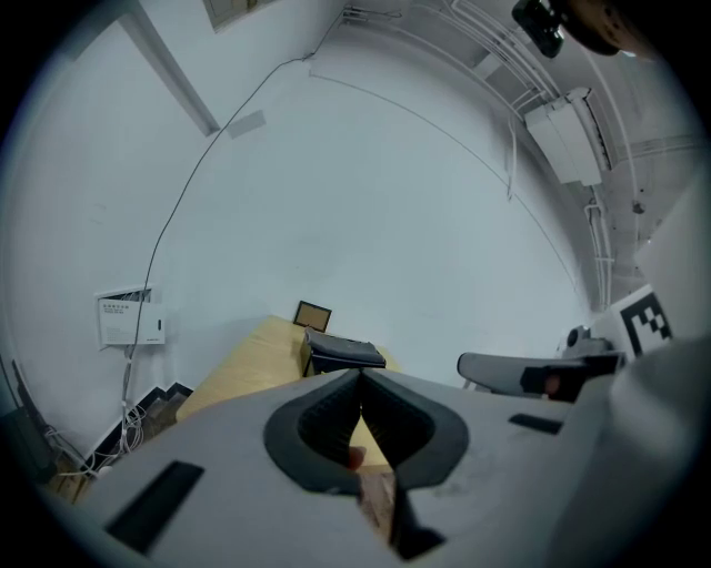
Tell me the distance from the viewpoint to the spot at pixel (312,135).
Approximately 65.8 cm
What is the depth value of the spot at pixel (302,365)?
Approximately 43.1 cm
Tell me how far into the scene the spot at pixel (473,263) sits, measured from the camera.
Approximately 92.5 cm
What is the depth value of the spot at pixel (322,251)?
Approximately 73.1 cm
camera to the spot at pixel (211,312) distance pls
Approximately 64.0 cm
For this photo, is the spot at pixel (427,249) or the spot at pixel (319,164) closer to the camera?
The spot at pixel (319,164)
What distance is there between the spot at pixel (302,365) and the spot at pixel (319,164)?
Approximately 83.4 cm
